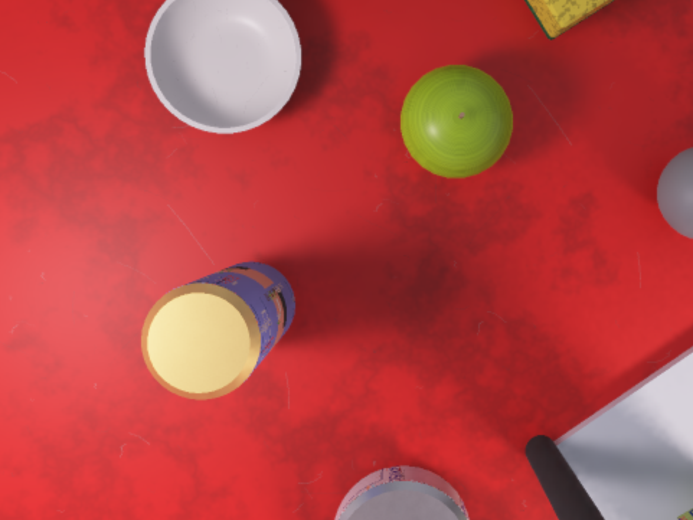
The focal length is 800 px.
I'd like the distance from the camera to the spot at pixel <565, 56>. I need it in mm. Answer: 476 millimetres
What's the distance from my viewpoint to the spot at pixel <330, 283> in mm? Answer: 495 millimetres
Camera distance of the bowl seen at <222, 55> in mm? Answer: 485 millimetres
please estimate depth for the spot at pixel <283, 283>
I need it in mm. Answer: 475 millimetres
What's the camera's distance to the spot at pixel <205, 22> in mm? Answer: 482 millimetres
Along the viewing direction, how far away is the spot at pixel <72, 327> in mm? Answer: 507 millimetres
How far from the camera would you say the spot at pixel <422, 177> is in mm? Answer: 487 millimetres
